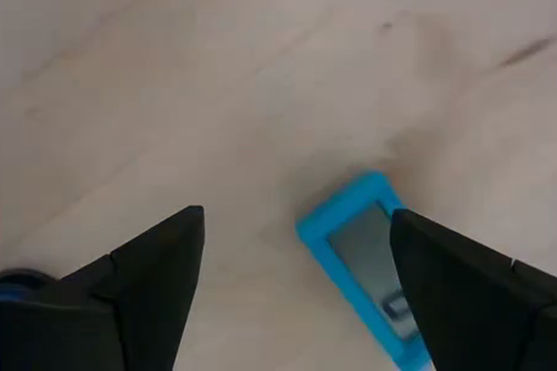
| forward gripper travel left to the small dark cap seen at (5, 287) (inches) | 0.6 |
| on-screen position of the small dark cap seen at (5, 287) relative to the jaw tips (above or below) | below |
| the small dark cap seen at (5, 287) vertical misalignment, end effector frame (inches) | 1.4 down |
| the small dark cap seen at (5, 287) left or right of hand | left |
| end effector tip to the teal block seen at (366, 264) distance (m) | 0.038 |
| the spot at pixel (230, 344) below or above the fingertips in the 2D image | below |
